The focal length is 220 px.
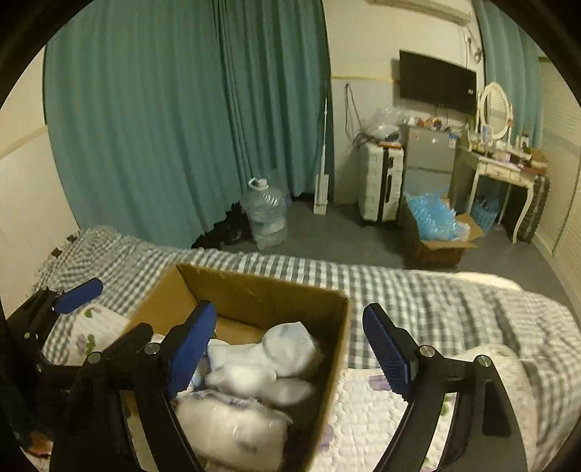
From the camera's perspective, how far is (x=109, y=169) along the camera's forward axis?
2.420 ft

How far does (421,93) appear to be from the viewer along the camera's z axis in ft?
3.929

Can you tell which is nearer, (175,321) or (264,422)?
(264,422)

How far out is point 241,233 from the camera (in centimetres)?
162.3

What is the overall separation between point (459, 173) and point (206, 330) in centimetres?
202.1

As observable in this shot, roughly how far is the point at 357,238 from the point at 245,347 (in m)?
1.440

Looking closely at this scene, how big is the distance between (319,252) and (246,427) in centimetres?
137.1

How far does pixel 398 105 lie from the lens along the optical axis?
52.99 inches

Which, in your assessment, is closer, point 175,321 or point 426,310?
point 175,321

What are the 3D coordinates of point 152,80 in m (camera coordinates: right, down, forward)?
(-0.764, -0.912, 0.815)

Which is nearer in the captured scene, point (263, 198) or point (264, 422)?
point (264, 422)

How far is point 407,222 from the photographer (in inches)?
51.96

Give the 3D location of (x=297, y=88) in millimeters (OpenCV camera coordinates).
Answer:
(60, -1283, 1523)

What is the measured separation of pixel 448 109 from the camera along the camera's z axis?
1209 millimetres

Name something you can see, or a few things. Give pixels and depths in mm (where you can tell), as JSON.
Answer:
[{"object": "dressing table", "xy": [501, 171]}, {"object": "water jug", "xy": [263, 214]}, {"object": "white suitcase", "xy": [380, 182], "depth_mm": 1388}, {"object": "grey checked sheet", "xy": [399, 287], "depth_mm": 325}]

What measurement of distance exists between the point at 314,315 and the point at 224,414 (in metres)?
0.144

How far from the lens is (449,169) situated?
1213 mm

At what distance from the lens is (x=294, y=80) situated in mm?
1474
